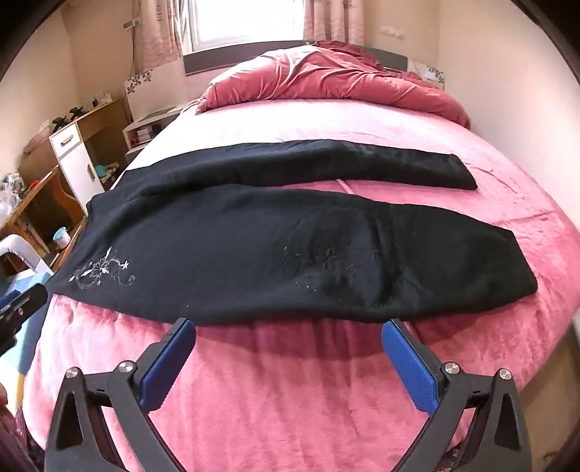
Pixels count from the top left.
Operator: Please tell me the depth of the spot at pixel (409,220) as seen from the camera.
Robot: I'd estimate 10.2 in.
Operator: Could you figure out which of the spot at pixel (391,427) and the spot at pixel (290,280) is farther away?
Robot: The spot at pixel (290,280), I'd say.
Operator: Compute the depth of the spot at pixel (463,290) in camera coordinates.
Robot: About 7.4 in.
